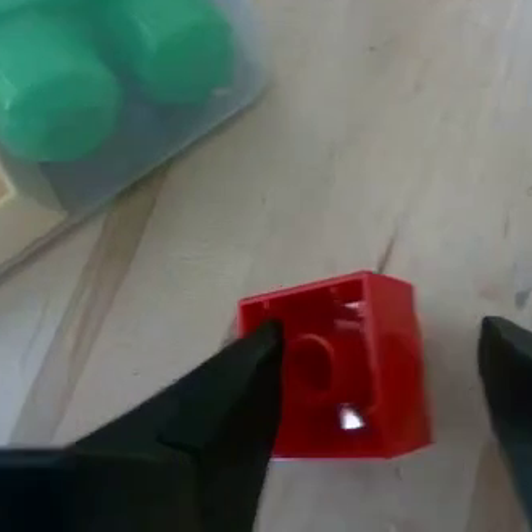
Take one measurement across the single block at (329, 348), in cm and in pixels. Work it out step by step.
Physical size ~ 3.2 cm
Edge pixels: (318, 281), (349, 458)
Size in the image = sqrt((349 - 318)**2 + (458 - 281)**2) = 180 px
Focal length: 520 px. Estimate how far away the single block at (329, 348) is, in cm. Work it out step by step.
Depth = focal length * physical size / size in the image = 520 * 3.2 / 180 = 9.2 cm
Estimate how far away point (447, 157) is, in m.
0.132
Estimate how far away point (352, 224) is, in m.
0.130
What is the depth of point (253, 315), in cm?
10.5
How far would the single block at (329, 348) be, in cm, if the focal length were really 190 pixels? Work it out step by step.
Depth = focal length * physical size / size in the image = 190 * 3.2 / 180 = 3.4 cm
